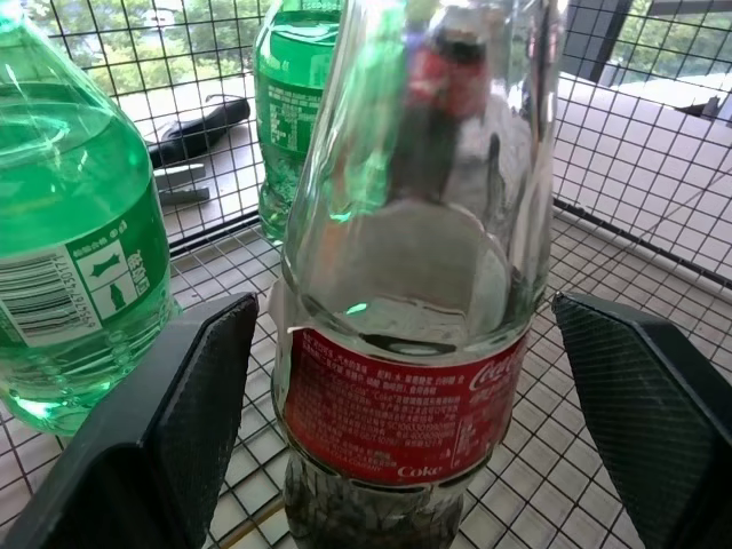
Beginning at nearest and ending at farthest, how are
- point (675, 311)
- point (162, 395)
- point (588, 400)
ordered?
1. point (162, 395)
2. point (588, 400)
3. point (675, 311)

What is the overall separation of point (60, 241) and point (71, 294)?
0.01 m

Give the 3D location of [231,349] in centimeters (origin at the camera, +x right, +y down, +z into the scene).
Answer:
(-2.5, 1.3, 8.3)

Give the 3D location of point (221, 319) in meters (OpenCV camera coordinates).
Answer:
(-0.026, 0.007, 0.083)

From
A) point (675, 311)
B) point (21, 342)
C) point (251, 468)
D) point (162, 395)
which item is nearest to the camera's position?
point (162, 395)

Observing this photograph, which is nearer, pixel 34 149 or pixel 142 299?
pixel 34 149

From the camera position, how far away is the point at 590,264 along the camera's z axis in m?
0.27

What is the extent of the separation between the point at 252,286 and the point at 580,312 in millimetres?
178

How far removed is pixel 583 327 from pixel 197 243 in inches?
8.69

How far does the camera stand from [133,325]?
0.399 ft

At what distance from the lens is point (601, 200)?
32.8 centimetres

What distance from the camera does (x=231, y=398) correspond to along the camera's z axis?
0.08m

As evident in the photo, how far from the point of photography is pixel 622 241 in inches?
11.47

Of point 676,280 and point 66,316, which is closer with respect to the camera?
point 66,316

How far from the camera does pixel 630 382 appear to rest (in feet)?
0.23

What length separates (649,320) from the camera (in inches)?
3.09

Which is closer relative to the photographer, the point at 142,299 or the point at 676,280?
the point at 142,299

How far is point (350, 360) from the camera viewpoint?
0.233 ft

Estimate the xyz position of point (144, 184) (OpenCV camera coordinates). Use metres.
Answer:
(-0.057, -0.024, 0.116)

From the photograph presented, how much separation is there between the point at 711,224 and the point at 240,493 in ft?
1.13

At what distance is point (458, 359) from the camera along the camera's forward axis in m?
0.07

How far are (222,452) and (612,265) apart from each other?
0.27m
